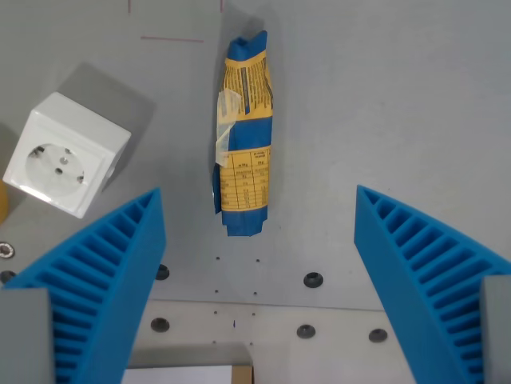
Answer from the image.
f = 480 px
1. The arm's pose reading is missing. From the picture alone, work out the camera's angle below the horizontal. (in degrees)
Approximately 65°
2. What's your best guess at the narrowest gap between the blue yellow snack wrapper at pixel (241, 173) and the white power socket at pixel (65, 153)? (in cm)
Approximately 7 cm
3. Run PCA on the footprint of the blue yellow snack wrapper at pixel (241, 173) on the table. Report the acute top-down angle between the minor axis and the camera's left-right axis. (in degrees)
Approximately 3°
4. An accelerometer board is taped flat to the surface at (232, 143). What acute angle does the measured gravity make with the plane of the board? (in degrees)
Approximately 83°
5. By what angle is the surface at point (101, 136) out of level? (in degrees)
Approximately 89°
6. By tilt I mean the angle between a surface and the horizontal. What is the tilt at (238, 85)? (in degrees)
Approximately 15°
